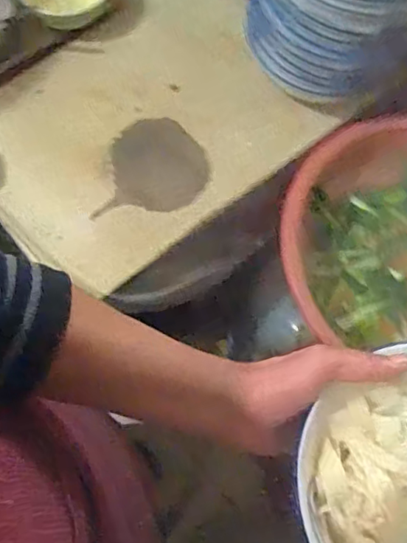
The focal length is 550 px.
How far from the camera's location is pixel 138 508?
62.1 cm

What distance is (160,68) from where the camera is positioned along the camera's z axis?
777 mm

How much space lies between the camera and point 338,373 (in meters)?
0.414

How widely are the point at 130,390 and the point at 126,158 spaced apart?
0.415m

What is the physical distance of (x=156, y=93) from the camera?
2.524 feet

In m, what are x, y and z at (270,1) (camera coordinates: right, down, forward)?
(0.078, -0.318, 0.645)

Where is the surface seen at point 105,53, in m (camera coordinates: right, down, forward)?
(-0.141, -0.315, 0.773)

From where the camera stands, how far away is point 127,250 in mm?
685

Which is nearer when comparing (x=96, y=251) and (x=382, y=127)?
(x=96, y=251)

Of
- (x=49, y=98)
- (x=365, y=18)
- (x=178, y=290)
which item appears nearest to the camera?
(x=365, y=18)

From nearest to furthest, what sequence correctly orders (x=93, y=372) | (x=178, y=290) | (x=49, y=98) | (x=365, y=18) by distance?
(x=93, y=372), (x=365, y=18), (x=178, y=290), (x=49, y=98)

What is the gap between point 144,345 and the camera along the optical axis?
0.402m

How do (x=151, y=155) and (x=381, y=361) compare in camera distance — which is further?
(x=151, y=155)

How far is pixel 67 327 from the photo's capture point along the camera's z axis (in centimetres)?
38.0

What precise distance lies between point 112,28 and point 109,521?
25.39 inches

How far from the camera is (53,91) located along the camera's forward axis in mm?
748

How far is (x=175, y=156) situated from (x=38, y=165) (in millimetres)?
185

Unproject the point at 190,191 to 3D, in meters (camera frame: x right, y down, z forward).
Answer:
(-0.018, -0.105, 0.718)

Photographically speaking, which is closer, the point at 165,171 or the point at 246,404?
the point at 246,404

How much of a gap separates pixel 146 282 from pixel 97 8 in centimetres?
39.6

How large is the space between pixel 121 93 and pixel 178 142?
0.111m

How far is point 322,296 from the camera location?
0.840m

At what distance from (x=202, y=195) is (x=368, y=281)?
28.9cm
